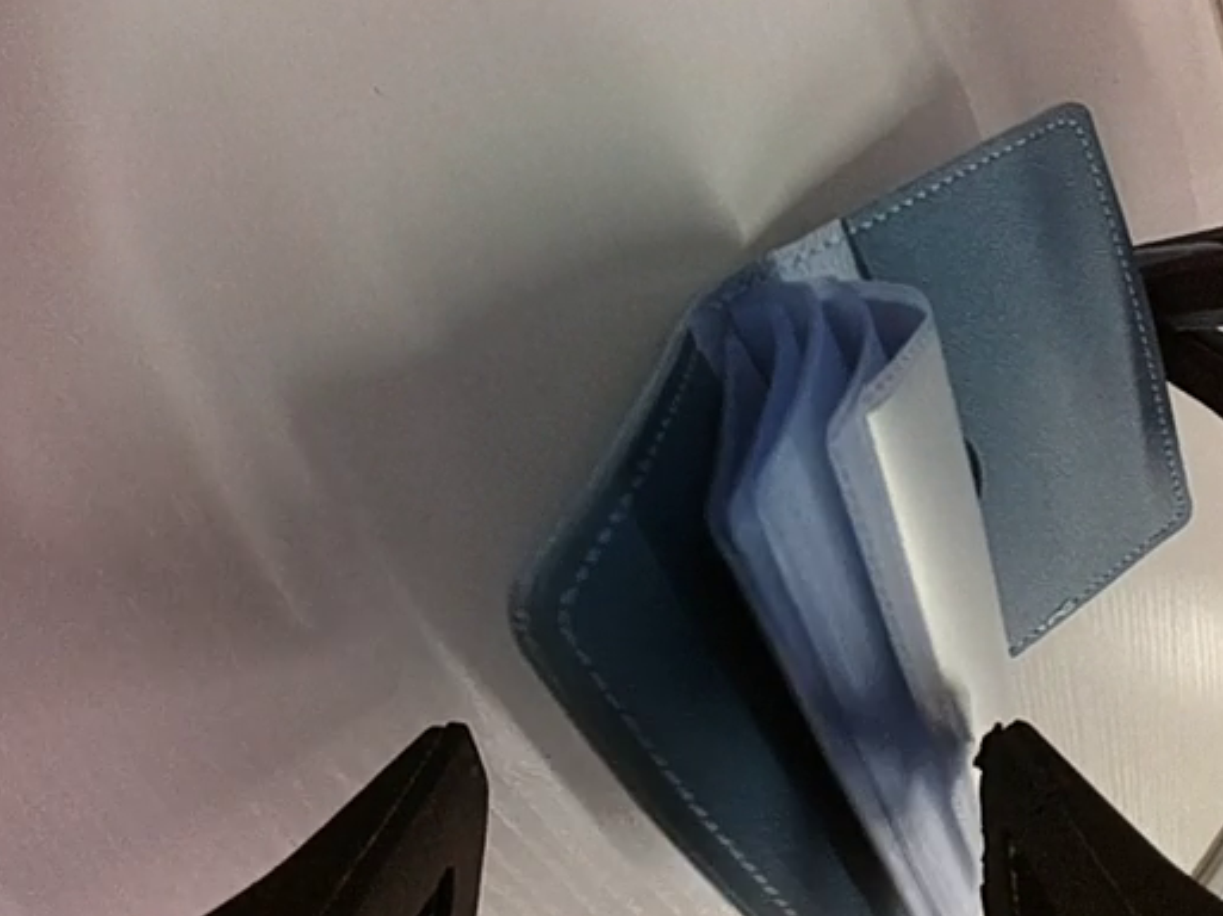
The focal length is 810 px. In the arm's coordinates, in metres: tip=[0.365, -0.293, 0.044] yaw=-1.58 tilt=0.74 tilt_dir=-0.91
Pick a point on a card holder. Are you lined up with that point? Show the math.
Card holder: at (1033, 368)
Where the gripper would land if it went straight down: (597, 683)
Gap right in the image ≈ 0.078 m
Gap up in the image ≈ 0.051 m
Image right, in the arm's axes = (cos(yaw), sin(yaw)) = (cos(-1.58), sin(-1.58)) = (-0.009, -1.000)
Image up, in the arm's axes = (-sin(yaw), cos(yaw)) = (1.000, -0.009)
Move = gap right × image right + gap up × image up = 0.078 × (-0.009, -1.000) + 0.051 × (1.000, -0.009) = (0.050, -0.078) m
Goal = tip + move = (0.365, -0.293) + (0.050, -0.078) = (0.415, -0.371) m
Length of the move = √(0.050² + (-0.078)²) = 0.093 m
Lined up (within 0.02 m)? 0.093 ≥ 0.02, so no
